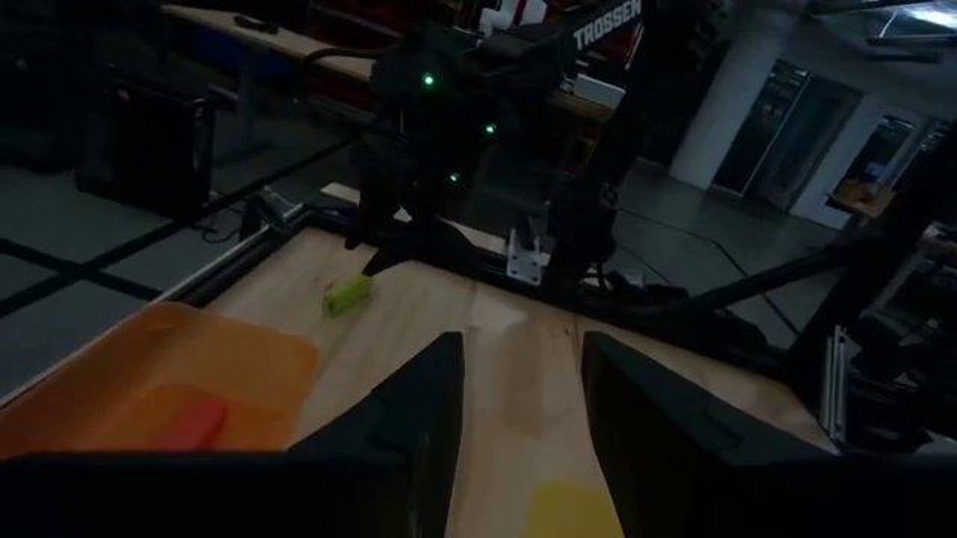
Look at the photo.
The Euclidean distance from the gripper fingertips to the orange tray at pixel (181,357) is 36 cm.
